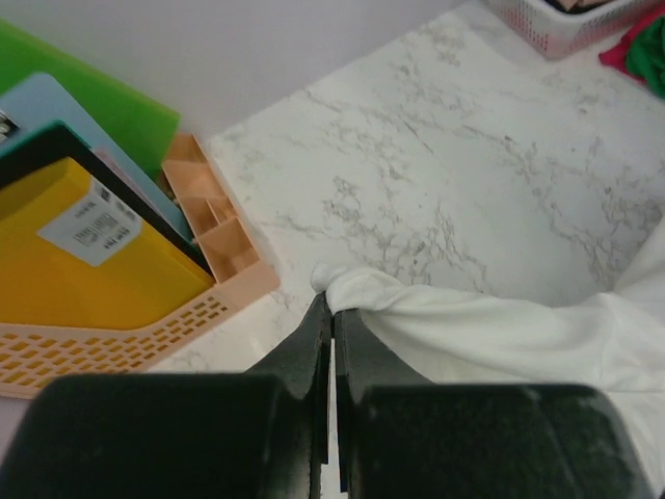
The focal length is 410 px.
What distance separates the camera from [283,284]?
601 millimetres

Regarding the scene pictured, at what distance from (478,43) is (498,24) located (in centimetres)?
6.1

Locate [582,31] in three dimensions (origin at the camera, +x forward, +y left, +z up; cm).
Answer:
(63.7, -38.6, 34.7)

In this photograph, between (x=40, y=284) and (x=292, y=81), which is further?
(x=292, y=81)

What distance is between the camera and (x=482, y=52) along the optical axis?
2.402 ft

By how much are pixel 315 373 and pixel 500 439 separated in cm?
5.2

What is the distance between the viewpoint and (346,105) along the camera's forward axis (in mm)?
732

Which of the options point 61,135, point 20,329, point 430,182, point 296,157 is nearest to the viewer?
point 61,135

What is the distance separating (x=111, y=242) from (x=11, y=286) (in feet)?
0.283

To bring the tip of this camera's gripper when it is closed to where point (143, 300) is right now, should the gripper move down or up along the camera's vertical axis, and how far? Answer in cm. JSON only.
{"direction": "down", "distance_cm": 3.9}

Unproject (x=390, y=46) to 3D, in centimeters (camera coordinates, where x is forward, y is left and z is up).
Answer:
(77.9, -10.0, 39.4)

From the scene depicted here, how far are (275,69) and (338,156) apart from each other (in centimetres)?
19.5

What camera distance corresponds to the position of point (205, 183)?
26.14 inches

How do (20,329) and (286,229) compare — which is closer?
(20,329)

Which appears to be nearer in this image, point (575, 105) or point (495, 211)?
point (495, 211)

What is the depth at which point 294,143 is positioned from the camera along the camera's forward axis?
71.3 centimetres

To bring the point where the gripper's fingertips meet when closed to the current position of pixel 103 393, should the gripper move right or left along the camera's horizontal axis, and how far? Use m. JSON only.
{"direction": "left", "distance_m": 0.017}

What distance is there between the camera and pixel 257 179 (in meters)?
0.693

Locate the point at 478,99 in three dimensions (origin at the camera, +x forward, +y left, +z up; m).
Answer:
(0.687, -0.238, 0.257)

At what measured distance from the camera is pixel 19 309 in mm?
372

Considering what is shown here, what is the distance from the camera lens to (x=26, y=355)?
1.381ft

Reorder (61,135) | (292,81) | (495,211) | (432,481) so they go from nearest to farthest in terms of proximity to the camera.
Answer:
(432,481) → (61,135) → (495,211) → (292,81)

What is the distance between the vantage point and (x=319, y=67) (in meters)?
0.751

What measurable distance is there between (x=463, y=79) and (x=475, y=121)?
0.098 meters

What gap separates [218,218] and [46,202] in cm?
28.8

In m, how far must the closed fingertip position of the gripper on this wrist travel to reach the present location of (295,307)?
0.441

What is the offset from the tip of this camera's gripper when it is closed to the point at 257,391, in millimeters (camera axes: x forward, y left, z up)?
(-116, 5, 7)
